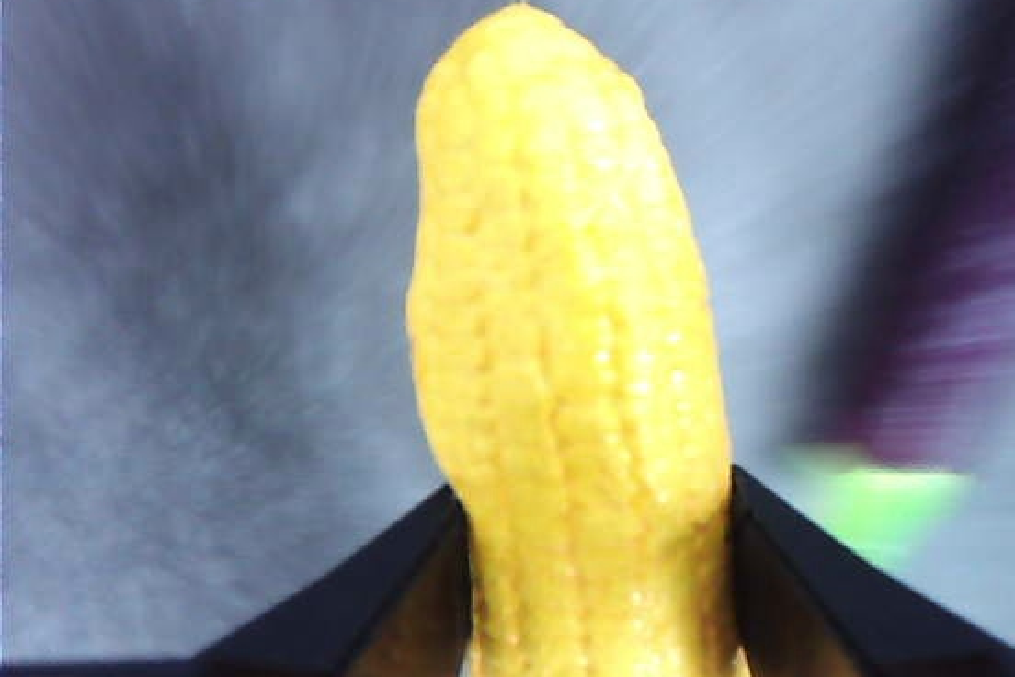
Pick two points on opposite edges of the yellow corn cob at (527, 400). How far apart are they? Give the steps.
Actual size ~ 4.7 cm
Edges: (422, 416), (718, 373)
Size in the image = sqrt((718 - 422)**2 + (416 - 373)**2) = 299 px
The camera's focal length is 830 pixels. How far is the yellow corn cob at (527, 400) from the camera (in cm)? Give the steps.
Depth = focal length * actual size / size in the image = 830 * 4.7 / 299 = 13.0 cm
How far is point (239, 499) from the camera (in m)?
0.191
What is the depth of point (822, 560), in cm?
11.7
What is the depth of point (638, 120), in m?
0.128
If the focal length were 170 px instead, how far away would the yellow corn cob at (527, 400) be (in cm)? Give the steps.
Depth = focal length * actual size / size in the image = 170 * 4.7 / 299 = 2.7 cm
